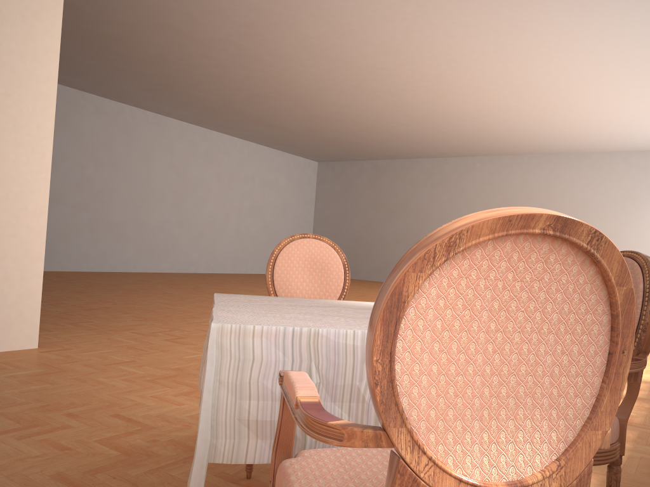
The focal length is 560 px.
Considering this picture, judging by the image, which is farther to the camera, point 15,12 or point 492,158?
point 492,158

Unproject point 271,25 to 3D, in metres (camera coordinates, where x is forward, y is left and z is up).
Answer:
(7.98, 0.76, 3.20)

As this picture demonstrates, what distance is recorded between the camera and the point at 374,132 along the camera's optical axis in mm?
14498

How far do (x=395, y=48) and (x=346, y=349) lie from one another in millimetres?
8016

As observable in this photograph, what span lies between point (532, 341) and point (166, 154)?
574 inches

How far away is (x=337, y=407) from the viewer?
1285 mm

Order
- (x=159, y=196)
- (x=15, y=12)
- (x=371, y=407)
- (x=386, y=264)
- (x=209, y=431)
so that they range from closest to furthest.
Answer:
(x=209, y=431) → (x=371, y=407) → (x=15, y=12) → (x=159, y=196) → (x=386, y=264)

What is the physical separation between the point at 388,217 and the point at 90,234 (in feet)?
30.3

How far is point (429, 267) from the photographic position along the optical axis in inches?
28.3

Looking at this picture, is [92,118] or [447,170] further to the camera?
[447,170]

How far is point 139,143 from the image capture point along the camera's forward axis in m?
13.8

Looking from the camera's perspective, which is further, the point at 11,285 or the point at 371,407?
the point at 11,285

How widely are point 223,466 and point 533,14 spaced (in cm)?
686

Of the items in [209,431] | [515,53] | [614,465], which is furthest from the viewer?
[515,53]

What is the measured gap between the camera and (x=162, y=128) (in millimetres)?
14297

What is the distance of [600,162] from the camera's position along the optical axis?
14.8 metres

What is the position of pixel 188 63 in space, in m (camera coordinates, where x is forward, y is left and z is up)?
(9.94, 2.40, 3.31)

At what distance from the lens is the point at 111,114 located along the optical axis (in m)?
13.1

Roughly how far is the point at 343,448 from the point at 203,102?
12350mm

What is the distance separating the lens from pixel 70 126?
12267mm

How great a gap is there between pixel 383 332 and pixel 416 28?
25.5 ft

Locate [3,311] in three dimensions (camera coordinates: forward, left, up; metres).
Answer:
(3.87, 2.21, -0.42)

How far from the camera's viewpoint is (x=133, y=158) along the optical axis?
13649 millimetres
